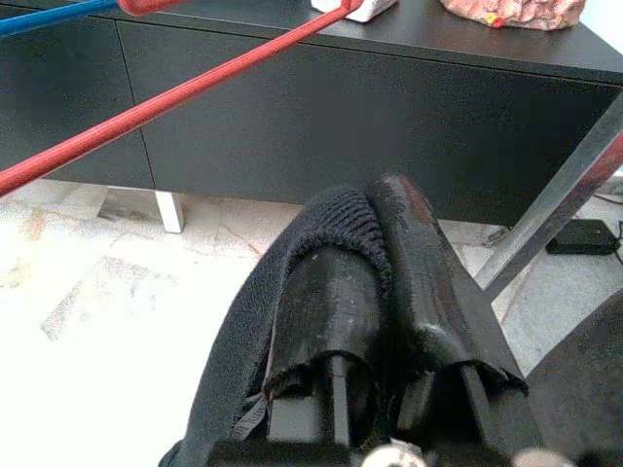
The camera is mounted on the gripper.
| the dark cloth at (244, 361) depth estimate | 89 mm |
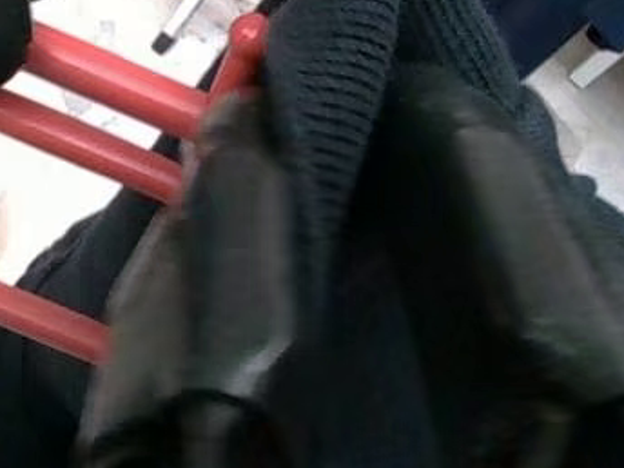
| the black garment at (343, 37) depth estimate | 73 mm |
